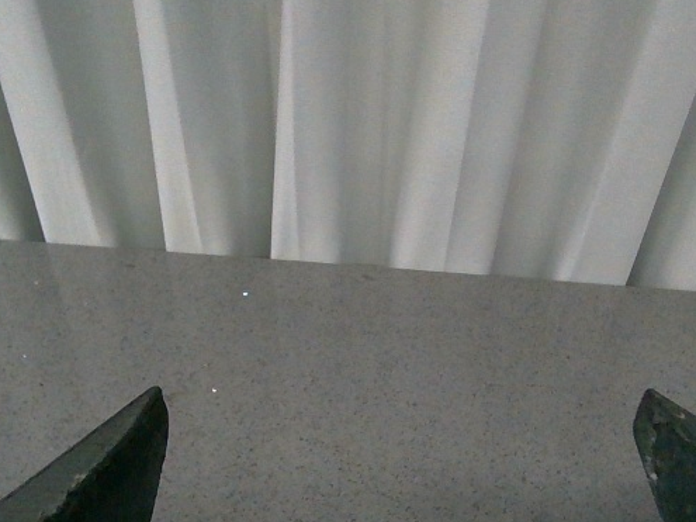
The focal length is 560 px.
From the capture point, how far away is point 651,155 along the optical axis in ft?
1.916

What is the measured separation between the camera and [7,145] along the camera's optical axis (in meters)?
0.667

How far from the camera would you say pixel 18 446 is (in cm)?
41.8

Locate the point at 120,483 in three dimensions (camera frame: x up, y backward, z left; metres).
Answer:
(-0.032, -0.079, 0.033)

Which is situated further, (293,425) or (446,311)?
(446,311)

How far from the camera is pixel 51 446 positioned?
41.8 cm

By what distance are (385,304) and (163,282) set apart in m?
0.252

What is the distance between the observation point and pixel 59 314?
570mm

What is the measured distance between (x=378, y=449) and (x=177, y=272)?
34.2 centimetres

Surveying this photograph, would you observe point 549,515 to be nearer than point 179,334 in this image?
Yes

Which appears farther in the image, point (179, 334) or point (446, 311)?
point (446, 311)

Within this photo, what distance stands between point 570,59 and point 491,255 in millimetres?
224

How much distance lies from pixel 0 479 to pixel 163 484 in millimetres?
118

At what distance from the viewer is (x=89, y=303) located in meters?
0.590

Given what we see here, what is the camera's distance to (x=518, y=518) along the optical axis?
14.81 inches

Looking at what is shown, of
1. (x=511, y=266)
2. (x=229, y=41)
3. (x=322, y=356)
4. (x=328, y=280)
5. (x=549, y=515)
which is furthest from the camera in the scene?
(x=511, y=266)

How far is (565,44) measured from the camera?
561 mm

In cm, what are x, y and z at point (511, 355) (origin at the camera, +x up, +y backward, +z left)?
(-9.1, -53.8, -15.7)

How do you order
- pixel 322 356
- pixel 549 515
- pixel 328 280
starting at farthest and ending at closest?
pixel 328 280 → pixel 322 356 → pixel 549 515

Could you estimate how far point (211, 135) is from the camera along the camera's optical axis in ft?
2.034

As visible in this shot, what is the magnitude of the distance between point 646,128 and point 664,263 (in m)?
0.179

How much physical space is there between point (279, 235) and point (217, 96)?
168 mm

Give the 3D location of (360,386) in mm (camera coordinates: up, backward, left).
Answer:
(-111, -491, -11)
